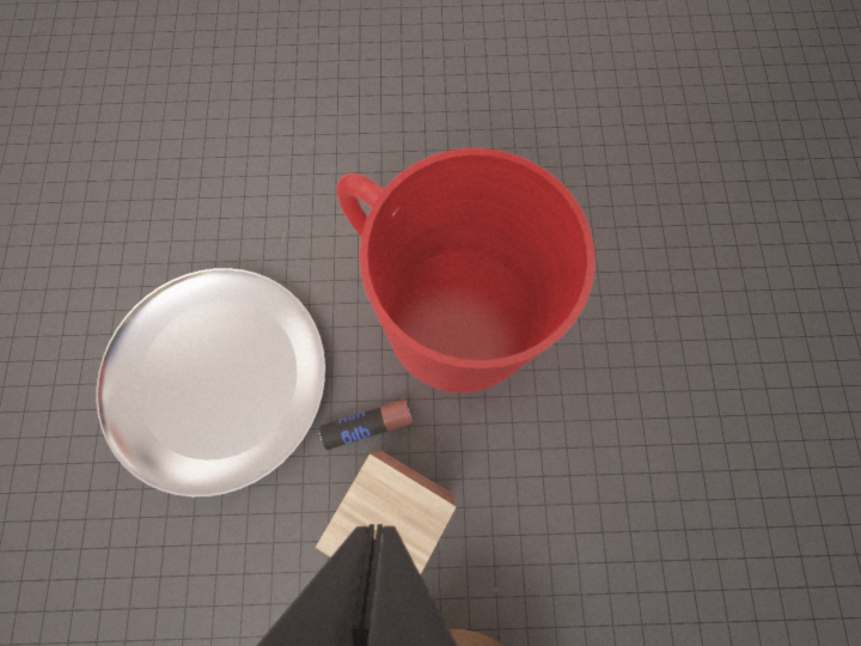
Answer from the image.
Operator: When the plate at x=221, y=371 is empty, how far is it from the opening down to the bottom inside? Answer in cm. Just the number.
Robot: 0.8
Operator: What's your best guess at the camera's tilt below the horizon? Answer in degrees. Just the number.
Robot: 76
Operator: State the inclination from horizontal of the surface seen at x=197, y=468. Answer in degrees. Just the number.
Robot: 17
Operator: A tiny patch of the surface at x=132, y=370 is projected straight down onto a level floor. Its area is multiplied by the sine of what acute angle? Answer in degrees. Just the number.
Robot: 73
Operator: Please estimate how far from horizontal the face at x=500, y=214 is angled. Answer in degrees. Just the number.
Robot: 90
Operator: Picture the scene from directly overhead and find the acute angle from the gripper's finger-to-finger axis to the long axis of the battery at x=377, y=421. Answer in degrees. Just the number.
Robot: 16
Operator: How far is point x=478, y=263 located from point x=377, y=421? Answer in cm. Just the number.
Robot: 11.3
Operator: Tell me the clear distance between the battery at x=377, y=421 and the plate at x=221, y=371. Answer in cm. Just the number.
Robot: 0.5
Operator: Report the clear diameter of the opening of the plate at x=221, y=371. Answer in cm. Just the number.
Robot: 12.8
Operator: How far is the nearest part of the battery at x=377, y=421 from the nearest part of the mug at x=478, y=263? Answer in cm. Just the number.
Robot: 1.4
